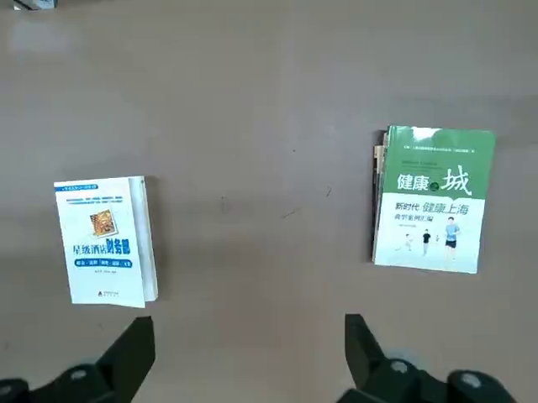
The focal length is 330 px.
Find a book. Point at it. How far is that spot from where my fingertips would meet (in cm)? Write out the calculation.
Where the fingertips would meet: at (252, 316), depth ≈ 15.6 cm
Book: at (103, 213), depth ≈ 58.6 cm
Ahead = object depth − fingertip depth = 58.6 − 15.6 = 43.0 cm
Right of the fingertips ≈ -29.2 cm
Down from the fingertips ≈ -3.5 cm
Distance = √(ahead² + right² + down²) = √(43.0² + (-29.2)² + (-3.5)²) = 52.1 cm
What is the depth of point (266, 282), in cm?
62.4
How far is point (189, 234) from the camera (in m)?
0.62
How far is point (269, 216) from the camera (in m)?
0.61
